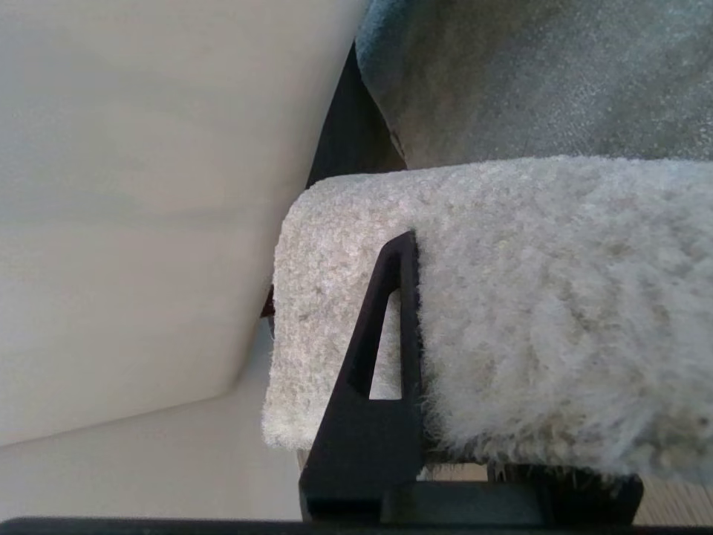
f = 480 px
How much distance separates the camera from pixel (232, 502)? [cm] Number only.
66.2
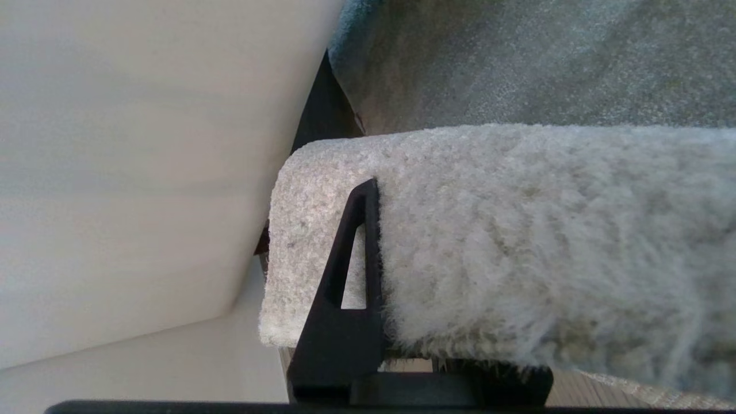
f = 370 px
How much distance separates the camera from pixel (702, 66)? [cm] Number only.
19.1
